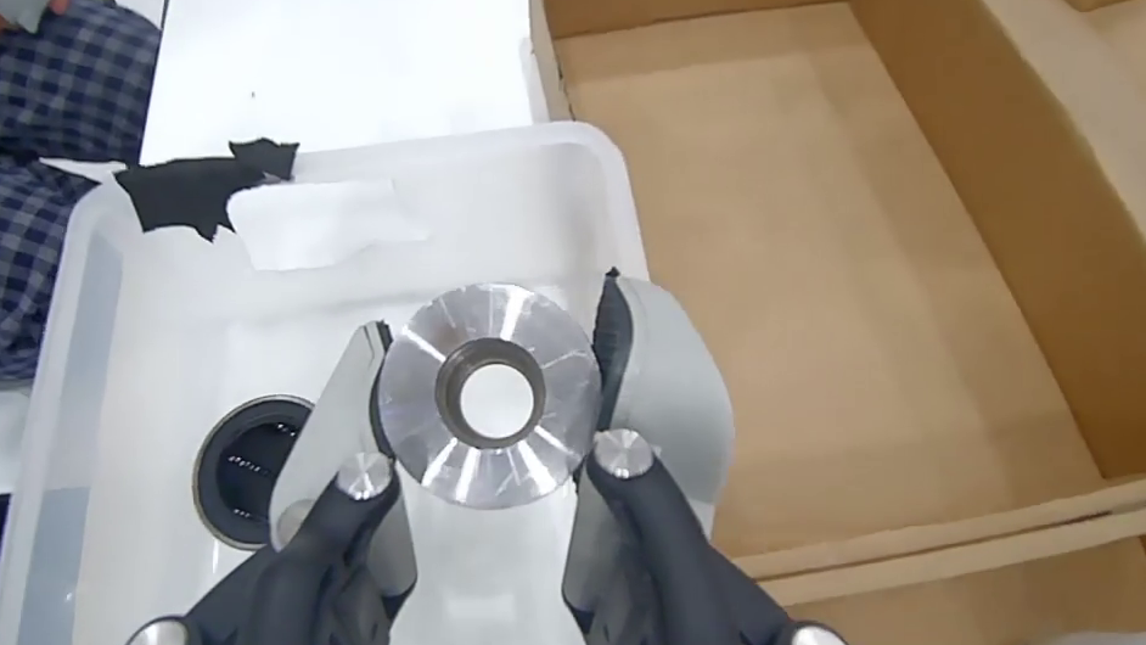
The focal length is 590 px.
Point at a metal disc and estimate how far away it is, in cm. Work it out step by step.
Location: (493, 324)
Edge pixels: (489, 284), (489, 508)
Apparent span = 508 − 284 = 224 px
True span ≈ 4.2 cm
Distance from the camera = focal length × true span / apparent span = 590 × 4.2 / 224 = 11.1 cm
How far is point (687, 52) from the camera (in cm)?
34.6
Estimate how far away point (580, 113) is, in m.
0.33
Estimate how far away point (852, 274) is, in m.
0.28
